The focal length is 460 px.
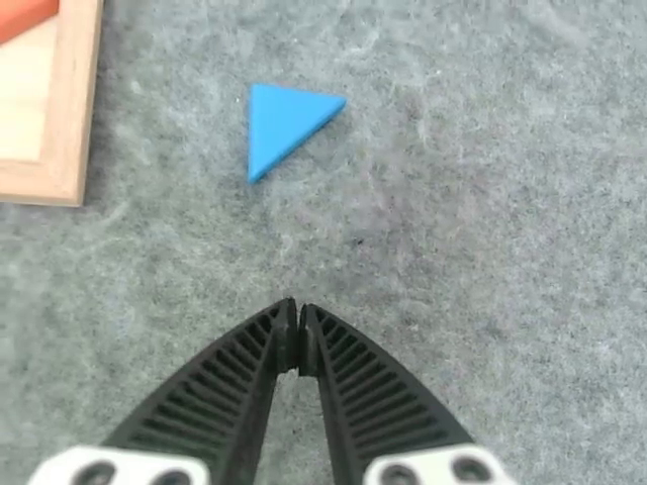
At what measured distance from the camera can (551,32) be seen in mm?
222

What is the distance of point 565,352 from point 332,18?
0.546 ft

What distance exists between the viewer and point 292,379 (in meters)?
0.16

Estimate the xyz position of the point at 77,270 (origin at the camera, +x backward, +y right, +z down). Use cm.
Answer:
(-14.3, -7.5, 1.0)

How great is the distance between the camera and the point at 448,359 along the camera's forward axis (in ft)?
0.57

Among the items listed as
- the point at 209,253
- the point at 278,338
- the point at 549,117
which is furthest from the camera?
the point at 549,117

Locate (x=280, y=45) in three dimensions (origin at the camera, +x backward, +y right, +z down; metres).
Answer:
(-0.176, -0.015, -0.073)

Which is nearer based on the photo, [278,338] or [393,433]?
[393,433]

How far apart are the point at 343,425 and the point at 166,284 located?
85mm

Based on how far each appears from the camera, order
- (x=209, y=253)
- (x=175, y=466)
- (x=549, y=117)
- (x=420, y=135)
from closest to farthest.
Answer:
(x=175, y=466) < (x=209, y=253) < (x=420, y=135) < (x=549, y=117)

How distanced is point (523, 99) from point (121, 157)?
0.17 m

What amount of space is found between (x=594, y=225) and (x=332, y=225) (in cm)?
12.6

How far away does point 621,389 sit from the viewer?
19.5 centimetres

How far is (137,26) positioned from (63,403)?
12.6 centimetres

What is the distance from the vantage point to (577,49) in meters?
0.23

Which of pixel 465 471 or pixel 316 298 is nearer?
pixel 465 471

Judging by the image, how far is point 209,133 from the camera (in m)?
0.16

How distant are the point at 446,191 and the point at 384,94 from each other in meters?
0.05

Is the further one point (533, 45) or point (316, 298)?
point (533, 45)

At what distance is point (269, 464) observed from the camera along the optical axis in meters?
0.15

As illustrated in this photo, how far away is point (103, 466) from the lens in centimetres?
7.4

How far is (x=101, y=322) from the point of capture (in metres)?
0.14

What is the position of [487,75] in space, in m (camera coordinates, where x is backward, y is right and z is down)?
(-0.204, 0.075, -0.072)
